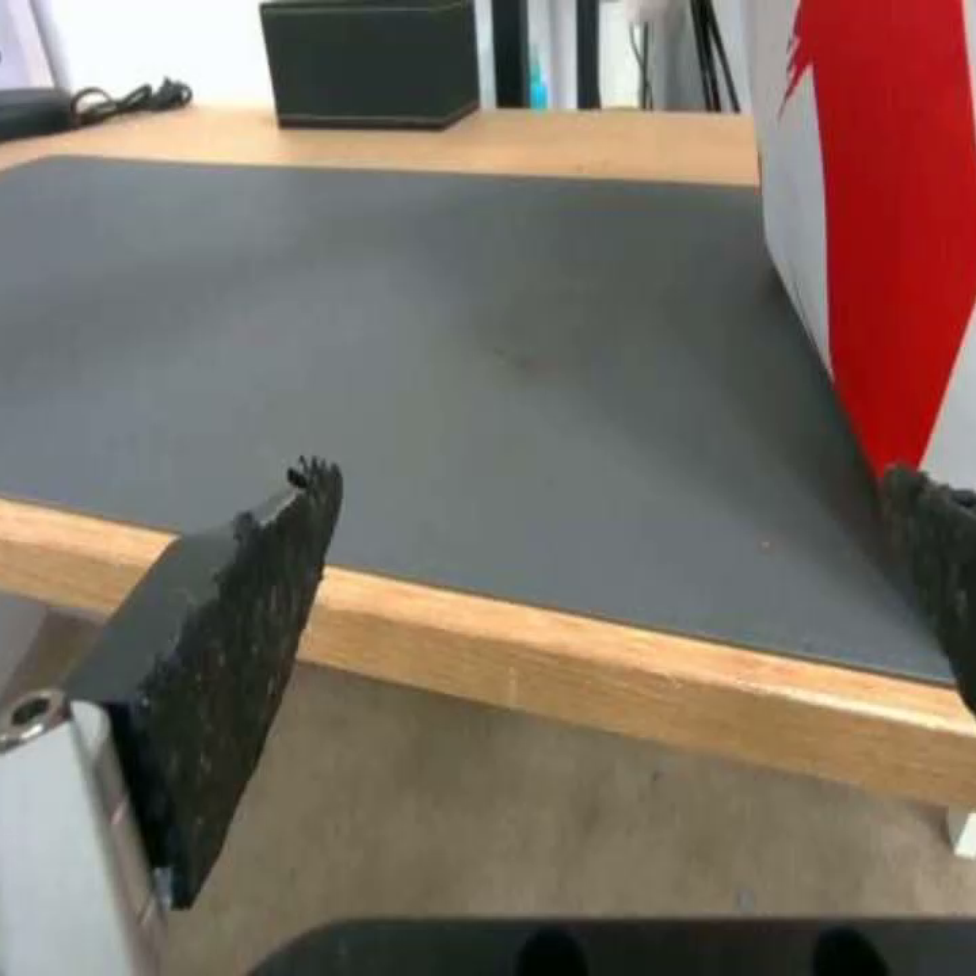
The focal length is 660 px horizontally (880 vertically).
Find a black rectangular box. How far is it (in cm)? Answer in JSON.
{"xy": [369, 60], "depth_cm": 68.7}
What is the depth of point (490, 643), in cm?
20.5
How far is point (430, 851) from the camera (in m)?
1.00
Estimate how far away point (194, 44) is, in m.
0.91
